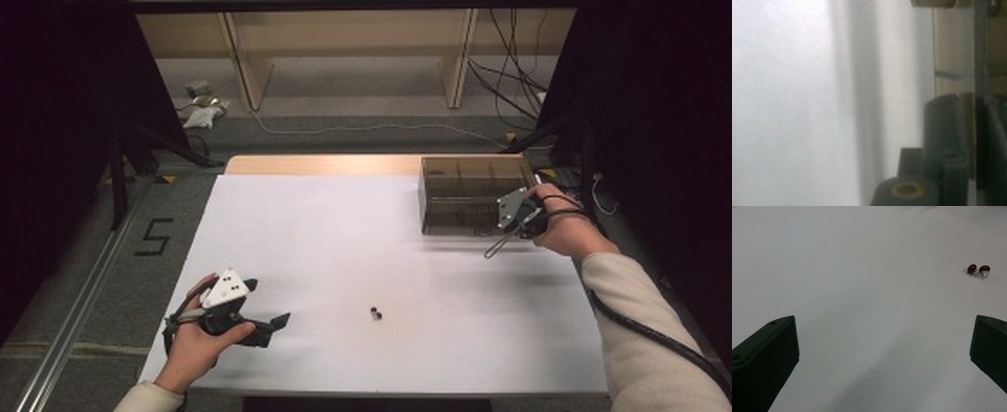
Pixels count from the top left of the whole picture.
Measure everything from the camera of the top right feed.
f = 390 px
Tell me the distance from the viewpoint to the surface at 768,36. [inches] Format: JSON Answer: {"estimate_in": 5.6}
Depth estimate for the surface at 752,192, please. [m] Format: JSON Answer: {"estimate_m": 0.148}
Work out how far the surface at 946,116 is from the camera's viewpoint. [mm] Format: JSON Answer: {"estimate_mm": 88}
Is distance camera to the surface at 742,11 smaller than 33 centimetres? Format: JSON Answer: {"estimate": true}
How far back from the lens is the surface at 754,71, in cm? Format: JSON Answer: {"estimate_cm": 14.3}
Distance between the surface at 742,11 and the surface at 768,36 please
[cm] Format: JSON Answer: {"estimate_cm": 1.2}
